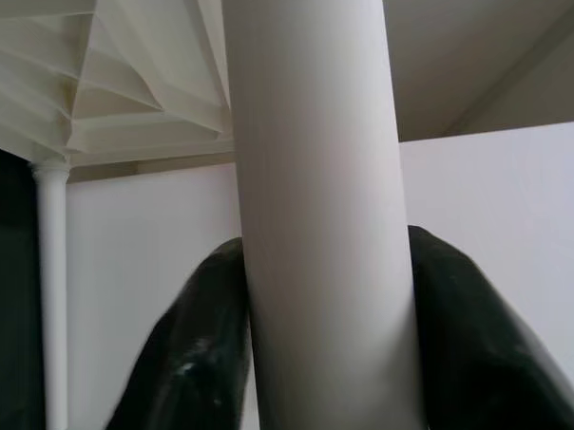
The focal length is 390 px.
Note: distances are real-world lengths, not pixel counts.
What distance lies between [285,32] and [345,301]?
48 millimetres

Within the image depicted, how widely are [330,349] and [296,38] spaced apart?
0.054 meters

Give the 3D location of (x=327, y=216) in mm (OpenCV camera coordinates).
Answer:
(7, 0, 66)

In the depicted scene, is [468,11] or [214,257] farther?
[468,11]

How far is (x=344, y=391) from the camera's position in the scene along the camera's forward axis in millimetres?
64

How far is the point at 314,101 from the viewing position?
0.067m

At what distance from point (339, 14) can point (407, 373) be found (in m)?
0.064

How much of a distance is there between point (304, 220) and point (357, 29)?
36 mm

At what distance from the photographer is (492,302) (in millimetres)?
60

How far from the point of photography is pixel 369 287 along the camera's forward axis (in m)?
0.065

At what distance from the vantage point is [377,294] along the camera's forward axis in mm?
66

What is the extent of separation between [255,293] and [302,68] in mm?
42

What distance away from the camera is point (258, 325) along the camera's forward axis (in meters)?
0.072

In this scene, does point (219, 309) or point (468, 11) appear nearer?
point (219, 309)

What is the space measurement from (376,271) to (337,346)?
0.56 inches

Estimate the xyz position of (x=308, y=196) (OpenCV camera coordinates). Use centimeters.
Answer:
(0.4, -0.3, 6.6)

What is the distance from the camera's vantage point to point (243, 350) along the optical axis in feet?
0.226

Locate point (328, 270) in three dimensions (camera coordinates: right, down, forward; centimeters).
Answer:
(0.7, 0.9, 6.5)

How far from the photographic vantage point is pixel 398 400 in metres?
0.064

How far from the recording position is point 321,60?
0.220 feet

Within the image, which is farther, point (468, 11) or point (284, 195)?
point (468, 11)
